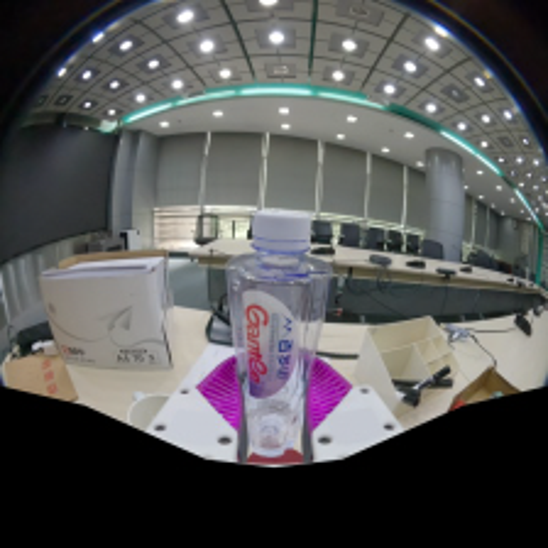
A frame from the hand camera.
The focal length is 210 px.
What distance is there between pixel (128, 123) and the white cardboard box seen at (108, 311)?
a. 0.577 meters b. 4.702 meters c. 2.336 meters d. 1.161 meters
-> b. 4.702 meters
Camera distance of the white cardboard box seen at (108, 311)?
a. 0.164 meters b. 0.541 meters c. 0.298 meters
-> c. 0.298 meters
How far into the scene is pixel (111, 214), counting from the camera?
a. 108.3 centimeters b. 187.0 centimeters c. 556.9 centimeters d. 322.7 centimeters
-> d. 322.7 centimeters
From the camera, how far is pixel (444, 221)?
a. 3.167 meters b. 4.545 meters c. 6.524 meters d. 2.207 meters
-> a. 3.167 meters
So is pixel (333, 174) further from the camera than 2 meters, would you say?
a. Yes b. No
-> a. Yes
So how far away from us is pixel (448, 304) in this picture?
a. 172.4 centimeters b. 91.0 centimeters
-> a. 172.4 centimeters
